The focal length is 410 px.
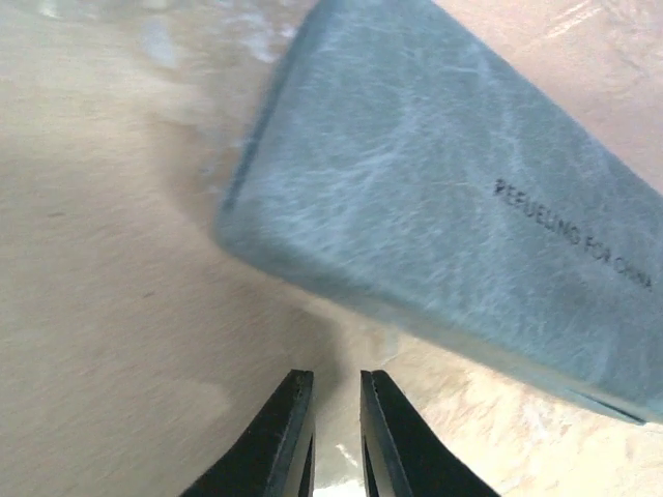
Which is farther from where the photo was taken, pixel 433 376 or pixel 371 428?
pixel 433 376

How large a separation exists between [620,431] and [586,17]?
0.176m

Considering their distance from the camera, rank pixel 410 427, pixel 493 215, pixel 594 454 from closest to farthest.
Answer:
pixel 410 427 → pixel 493 215 → pixel 594 454

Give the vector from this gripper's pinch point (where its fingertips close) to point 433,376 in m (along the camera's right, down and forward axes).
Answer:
(0.028, 0.003, 0.023)

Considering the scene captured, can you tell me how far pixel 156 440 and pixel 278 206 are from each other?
0.058 meters

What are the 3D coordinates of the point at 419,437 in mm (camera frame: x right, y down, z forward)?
(14, 30, 63)

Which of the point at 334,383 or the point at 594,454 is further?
the point at 594,454

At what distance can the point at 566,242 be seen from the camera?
98 millimetres

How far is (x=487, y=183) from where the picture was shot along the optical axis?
0.087m

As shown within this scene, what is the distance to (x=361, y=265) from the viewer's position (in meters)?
0.070

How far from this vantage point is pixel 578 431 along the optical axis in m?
0.147

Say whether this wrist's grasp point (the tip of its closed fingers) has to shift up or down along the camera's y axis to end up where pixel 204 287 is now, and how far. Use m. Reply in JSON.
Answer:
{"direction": "up", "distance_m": 0.025}

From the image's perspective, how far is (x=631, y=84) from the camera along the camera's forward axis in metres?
0.191

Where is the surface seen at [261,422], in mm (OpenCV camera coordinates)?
(-12, 30, 69)

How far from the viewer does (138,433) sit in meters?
0.082

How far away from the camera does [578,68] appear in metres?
0.171

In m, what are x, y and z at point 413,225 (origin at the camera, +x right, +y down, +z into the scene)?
(0.015, -0.005, 0.076)

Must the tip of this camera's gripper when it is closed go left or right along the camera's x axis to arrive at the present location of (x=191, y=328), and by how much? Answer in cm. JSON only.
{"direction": "left", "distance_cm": 3.2}

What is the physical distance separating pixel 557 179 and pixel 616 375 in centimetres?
5.3

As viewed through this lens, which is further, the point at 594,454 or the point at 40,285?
the point at 594,454

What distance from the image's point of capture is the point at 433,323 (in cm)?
8.1

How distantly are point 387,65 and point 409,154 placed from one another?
1.8cm

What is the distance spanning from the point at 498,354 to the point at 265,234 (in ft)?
0.208

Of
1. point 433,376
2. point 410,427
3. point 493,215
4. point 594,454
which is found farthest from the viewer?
point 594,454

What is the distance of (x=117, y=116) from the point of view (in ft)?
0.282

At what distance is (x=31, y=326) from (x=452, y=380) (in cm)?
10.7

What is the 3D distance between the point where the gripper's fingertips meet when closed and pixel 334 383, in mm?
8
